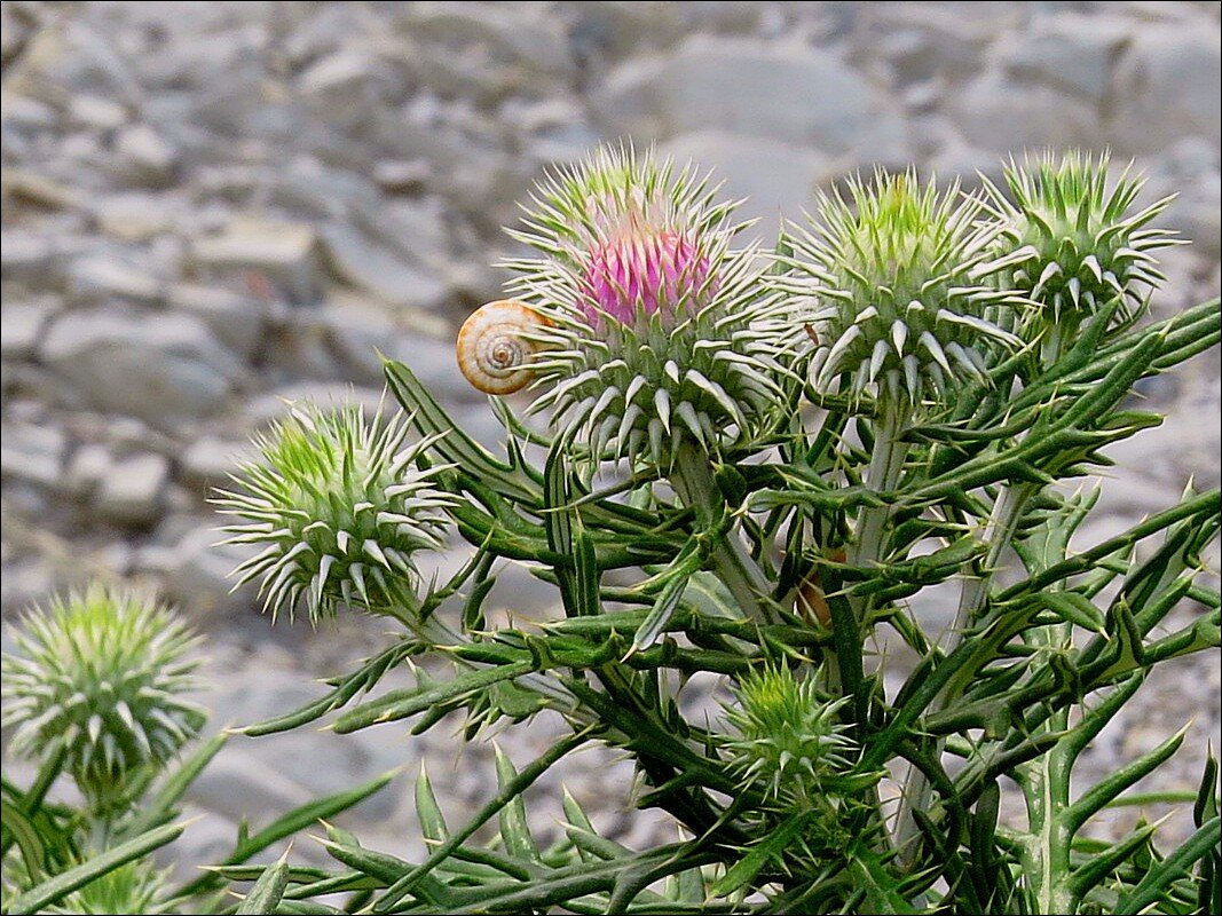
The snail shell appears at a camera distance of 31 centimeters.
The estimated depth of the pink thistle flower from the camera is 31 centimeters.
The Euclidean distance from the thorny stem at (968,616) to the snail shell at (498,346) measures 8 centimeters.
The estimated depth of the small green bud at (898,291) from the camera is 30 centimeters.
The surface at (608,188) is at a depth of 32 centimeters.
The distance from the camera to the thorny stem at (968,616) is 33 centimeters.
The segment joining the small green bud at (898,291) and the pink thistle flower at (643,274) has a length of 4 centimeters.
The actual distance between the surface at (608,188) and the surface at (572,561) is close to 6 centimeters.
